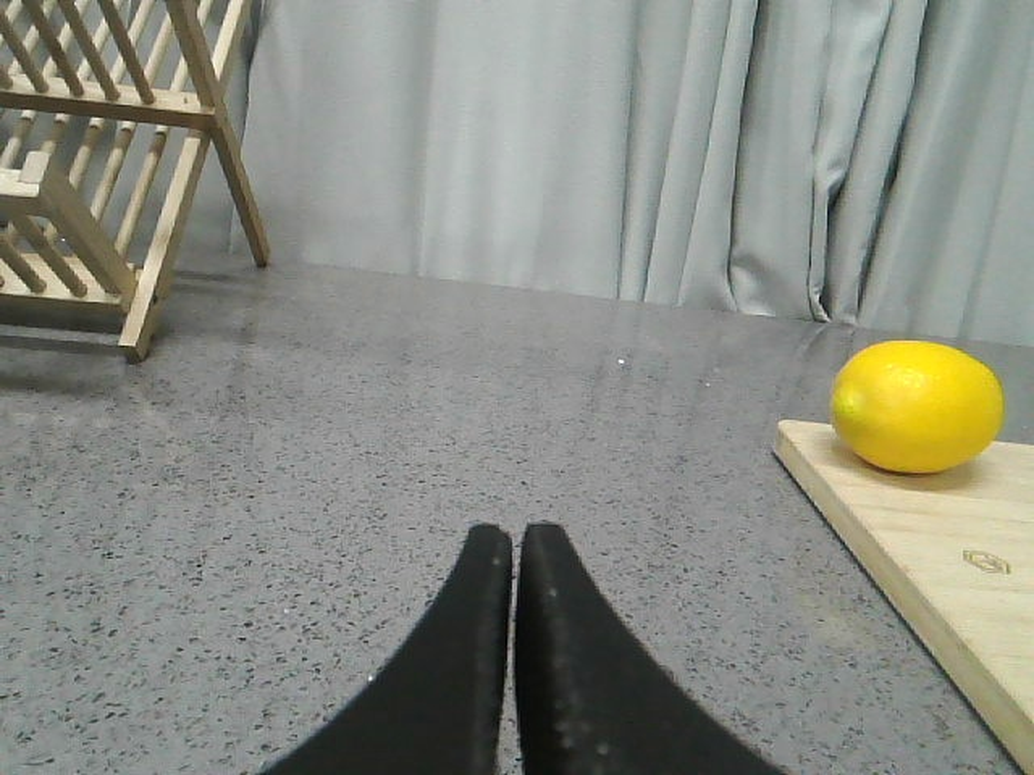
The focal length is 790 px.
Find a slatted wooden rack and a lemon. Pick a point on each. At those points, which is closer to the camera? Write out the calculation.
Slatted wooden rack: at (102, 97), depth ≈ 52.8 cm
Lemon: at (916, 407), depth ≈ 36.7 cm
Depths: 36.7 < 52.8
Closer: lemon
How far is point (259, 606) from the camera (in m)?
0.28
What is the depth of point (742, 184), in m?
0.75
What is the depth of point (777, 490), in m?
0.41
